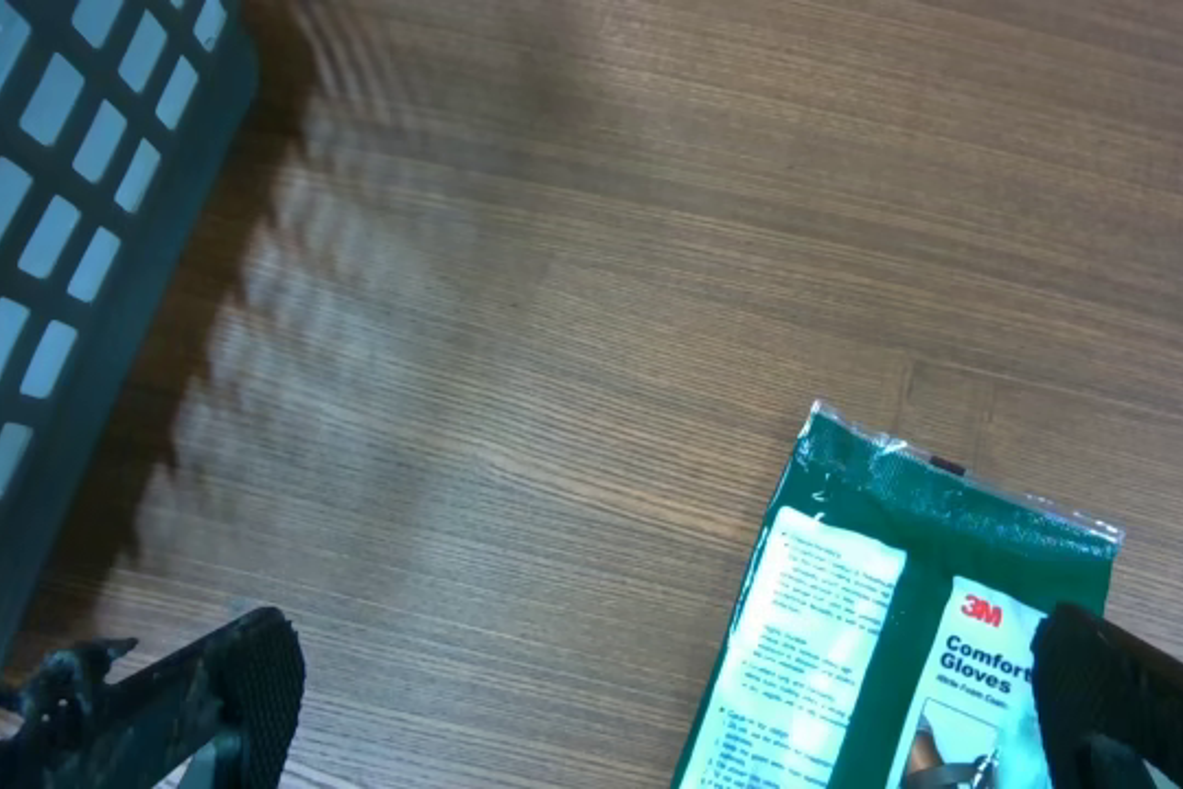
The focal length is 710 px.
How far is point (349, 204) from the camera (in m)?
0.32
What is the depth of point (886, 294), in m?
0.32
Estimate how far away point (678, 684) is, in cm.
27.3
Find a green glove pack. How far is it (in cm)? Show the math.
Pixel: (916, 566)
Opposite edges: (742, 593), (1026, 713)
Apparent size = sqrt((1026 - 742)^2 + (713 - 593)^2) = 308 px
True size ≈ 11.3 cm
Distance = focal length * true size / apparent size = 710 * 11.3 / 308 = 26.0 cm
